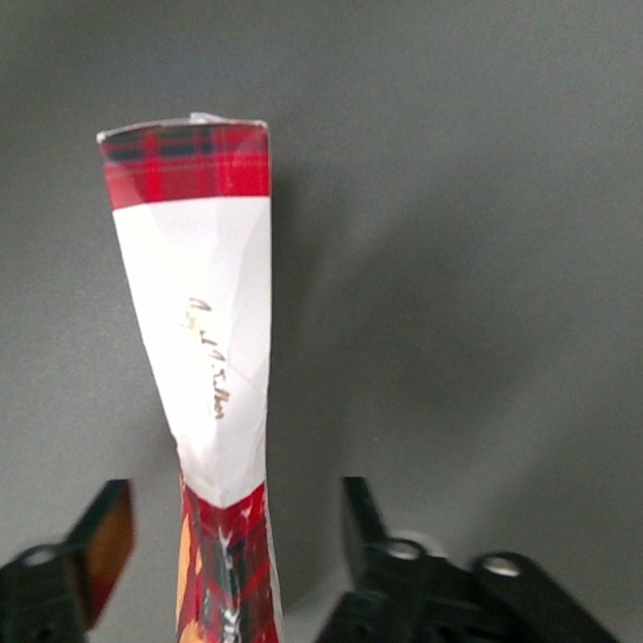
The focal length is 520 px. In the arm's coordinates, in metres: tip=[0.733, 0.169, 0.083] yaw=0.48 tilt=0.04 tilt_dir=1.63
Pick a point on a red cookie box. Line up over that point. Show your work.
Red cookie box: at (201, 363)
Where the gripper would land: (232, 494)
Gap right in the picture ≈ -0.005 m
Gap up in the picture ≈ 0.049 m
Picture right, in the arm's axes = (cos(yaw), sin(yaw)) = (cos(0.48), sin(0.48)) = (0.887, 0.462)
Picture up, in the arm's axes = (-sin(yaw), cos(yaw)) = (-0.462, 0.887)
Move = gap right * picture right + gap up * picture up = -0.005 * (0.887, 0.462) + 0.049 * (-0.462, 0.887) = (-0.027, 0.041) m
New position = tip + move = (0.733, 0.169) + (-0.027, 0.041) = (0.706, 0.210) m
Length of the move = sqrt((-0.027)^2 + 0.041^2) = 0.049 m
Already lined up (within 0.02 m)? 0.049 >= 0.02, so no
